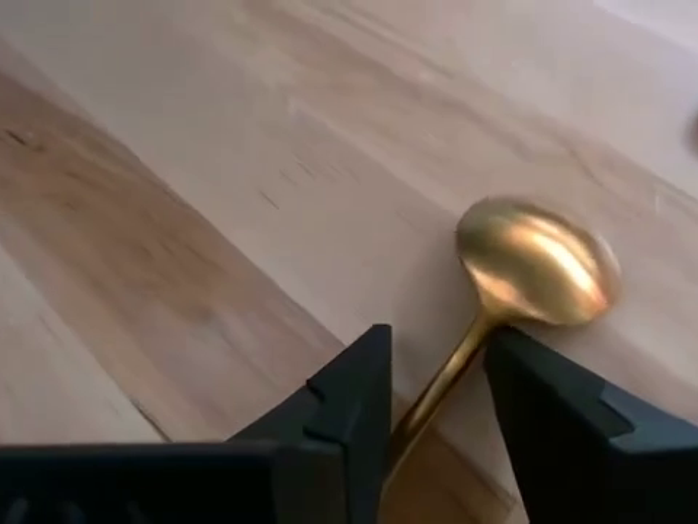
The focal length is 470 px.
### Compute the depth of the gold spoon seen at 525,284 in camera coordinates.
4.0 in.

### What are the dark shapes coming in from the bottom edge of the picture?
They are the black fingers of the gripper.

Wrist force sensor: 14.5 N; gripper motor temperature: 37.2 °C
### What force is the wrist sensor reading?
The wrist force sensor reads 14.5 N.

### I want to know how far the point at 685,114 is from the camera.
4.7 in.

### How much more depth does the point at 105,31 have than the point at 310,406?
4.1 in.

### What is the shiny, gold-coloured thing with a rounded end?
A spoon

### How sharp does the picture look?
Somewhat soft and blurry

